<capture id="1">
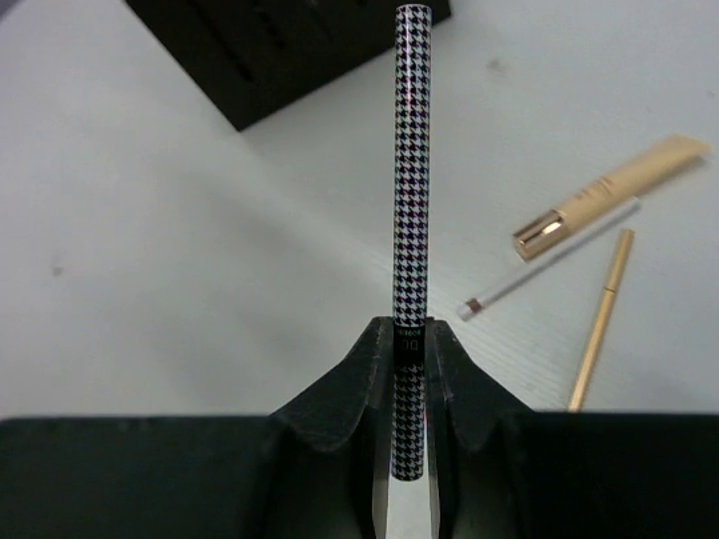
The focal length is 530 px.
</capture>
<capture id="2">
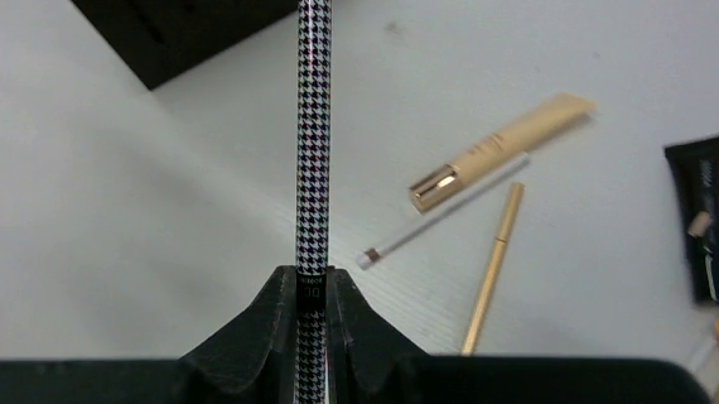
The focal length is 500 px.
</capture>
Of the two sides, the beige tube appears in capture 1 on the right.
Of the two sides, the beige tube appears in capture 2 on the right.
